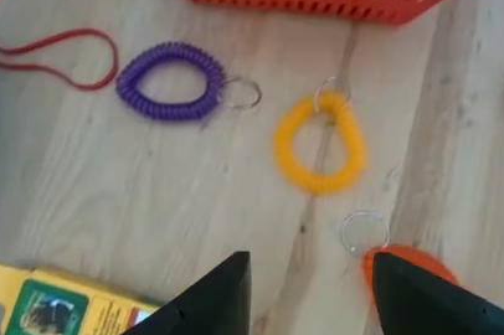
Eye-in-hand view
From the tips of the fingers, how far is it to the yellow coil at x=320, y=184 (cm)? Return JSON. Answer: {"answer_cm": 10.9}
